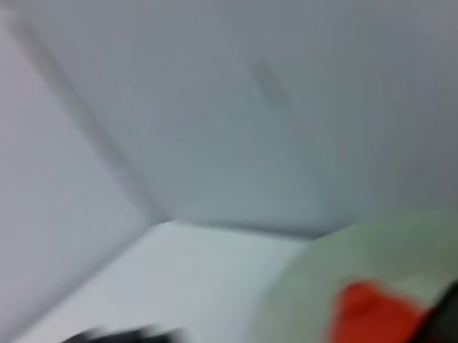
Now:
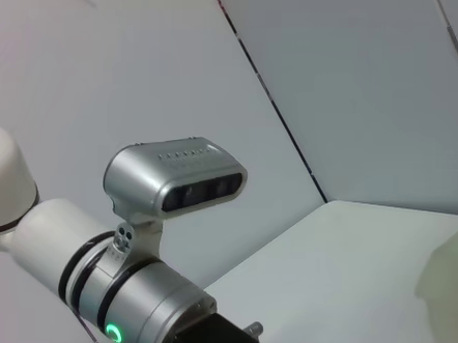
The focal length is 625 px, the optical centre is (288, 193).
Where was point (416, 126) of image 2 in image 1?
[241, 153]
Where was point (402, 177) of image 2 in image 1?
[232, 200]
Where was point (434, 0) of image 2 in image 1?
[249, 32]
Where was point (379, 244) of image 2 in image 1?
[213, 272]
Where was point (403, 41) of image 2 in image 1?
[222, 70]
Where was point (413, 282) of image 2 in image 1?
[247, 315]
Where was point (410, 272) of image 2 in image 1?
[244, 303]
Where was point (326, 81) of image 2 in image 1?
[147, 103]
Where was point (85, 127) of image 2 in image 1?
out of view
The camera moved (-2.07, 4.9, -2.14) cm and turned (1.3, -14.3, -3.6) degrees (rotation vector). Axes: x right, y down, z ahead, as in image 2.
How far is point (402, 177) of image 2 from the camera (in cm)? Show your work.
Same point in image 1: (232, 200)
Lens distortion: small
Without the rotation = (232, 200) rotated by (-1.3, 14.3, 3.6) degrees = (388, 216)
Shift in y = 216 - 177 = 39 px
Pixels from centre = 216 - 193 = 23 px
Depth = (focal length * move down - pixels from centre * move ahead) / shift = (625 * 4.9 - 23 * (-2.14)) / 39 = (3062.5 - (-49.22)) / 39 = 3111.72 / 39 = 79.8 cm
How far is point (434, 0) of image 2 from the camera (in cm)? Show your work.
Same point in image 1: (249, 32)
Lens distortion: small
Without the rotation = (249, 32) rotated by (-1.3, 14.3, 3.6) degrees = (416, 47)
Shift in y = 47 - 0 = 47 px
Pixels from centre = 47 - 193 = -146 px
Depth = (focal length * move down - pixels from centre * move ahead) / shift = (625 * 4.9 - (-146) * (-2.14)) / 47 = (3062.5 - 312.44) / 47 = 2750.06 / 47 = 58.5 cm
